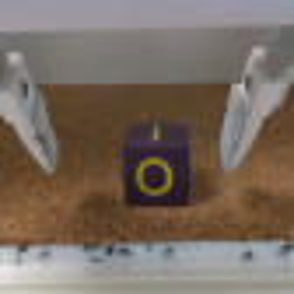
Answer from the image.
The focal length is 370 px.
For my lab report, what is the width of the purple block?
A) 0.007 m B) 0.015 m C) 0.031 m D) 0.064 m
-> C)
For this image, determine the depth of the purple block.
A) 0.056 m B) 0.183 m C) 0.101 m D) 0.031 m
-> B)
